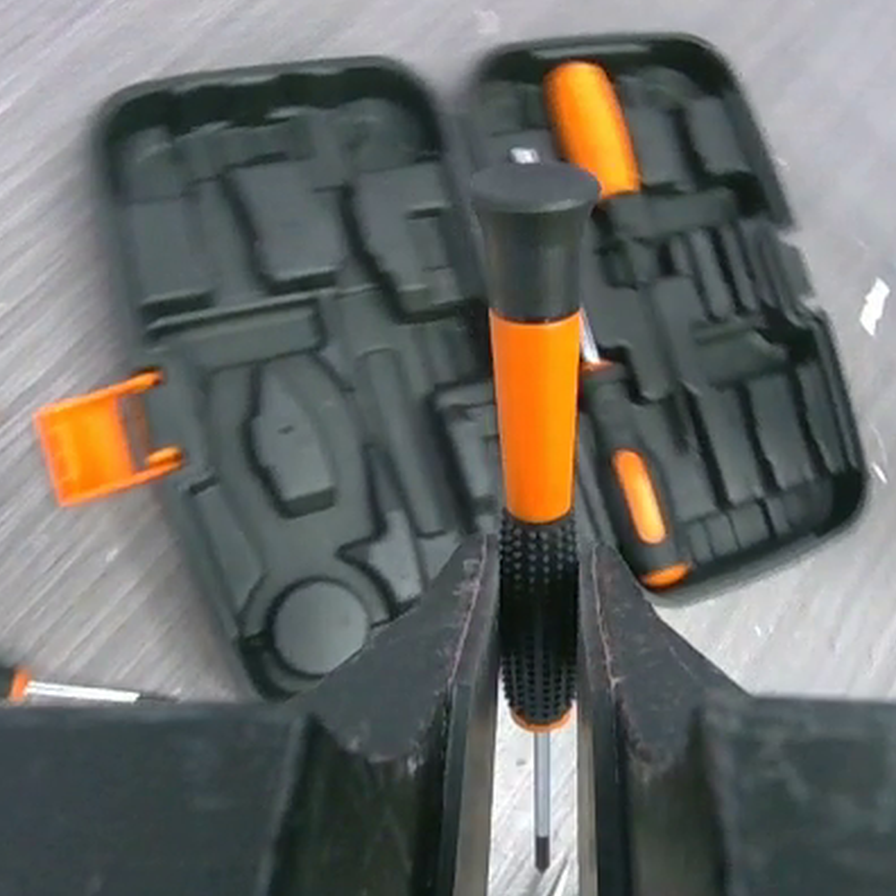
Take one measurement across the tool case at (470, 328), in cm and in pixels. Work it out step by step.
Real size ≈ 30.4 cm
Endpoints: (116, 412), (796, 252)
Apparent size = √((796 − 116)² + (412 − 252)²) = 699 px
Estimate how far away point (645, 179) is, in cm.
40.9
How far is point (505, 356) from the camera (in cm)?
11.5
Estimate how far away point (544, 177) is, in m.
0.107
